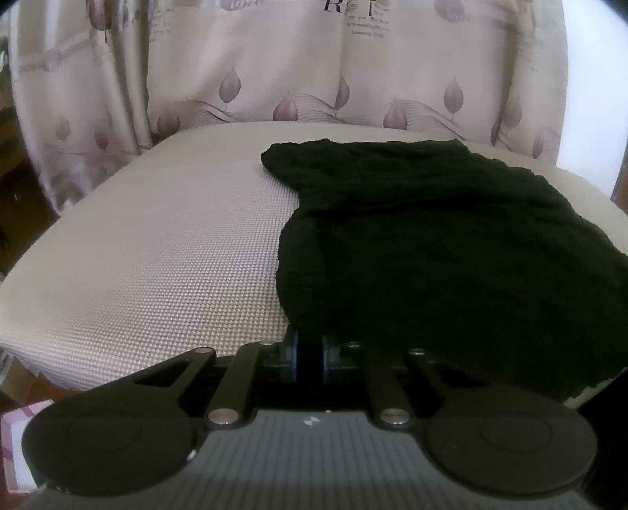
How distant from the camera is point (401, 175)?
1.051ft

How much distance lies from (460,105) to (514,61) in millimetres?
200

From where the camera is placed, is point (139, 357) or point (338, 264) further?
point (338, 264)

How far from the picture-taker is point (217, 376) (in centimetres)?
8.7

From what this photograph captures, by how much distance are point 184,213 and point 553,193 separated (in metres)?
0.506

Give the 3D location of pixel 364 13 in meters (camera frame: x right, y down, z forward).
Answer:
(0.108, -0.495, 0.421)

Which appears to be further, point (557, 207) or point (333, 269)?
point (557, 207)

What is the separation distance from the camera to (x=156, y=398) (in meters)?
0.061

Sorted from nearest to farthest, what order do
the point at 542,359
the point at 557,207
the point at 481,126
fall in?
1. the point at 542,359
2. the point at 557,207
3. the point at 481,126

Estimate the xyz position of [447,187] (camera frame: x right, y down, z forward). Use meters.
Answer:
(0.149, -0.079, 0.287)

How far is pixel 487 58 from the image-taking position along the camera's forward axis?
46.6cm

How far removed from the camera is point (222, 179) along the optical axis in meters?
0.360

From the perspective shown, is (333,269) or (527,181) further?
(527,181)

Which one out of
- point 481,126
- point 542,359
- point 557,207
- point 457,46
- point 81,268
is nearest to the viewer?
point 542,359

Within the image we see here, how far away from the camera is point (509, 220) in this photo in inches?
10.62

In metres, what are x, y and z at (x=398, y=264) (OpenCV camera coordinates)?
(0.065, 0.003, 0.210)

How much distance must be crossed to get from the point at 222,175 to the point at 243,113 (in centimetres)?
33.7

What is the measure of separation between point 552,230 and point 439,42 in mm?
490

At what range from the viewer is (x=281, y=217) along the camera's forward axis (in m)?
0.283

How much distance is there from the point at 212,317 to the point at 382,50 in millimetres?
613

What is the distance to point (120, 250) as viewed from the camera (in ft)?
0.769

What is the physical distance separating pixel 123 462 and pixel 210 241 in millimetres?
223

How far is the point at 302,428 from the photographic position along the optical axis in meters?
0.057
